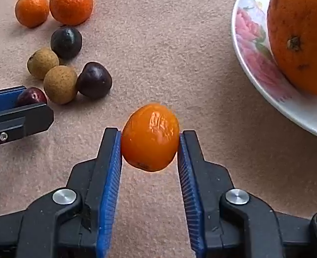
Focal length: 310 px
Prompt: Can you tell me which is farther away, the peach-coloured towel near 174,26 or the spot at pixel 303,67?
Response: the peach-coloured towel near 174,26

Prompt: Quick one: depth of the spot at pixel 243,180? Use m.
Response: 0.156m

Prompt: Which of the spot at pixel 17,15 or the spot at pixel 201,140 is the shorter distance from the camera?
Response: the spot at pixel 201,140

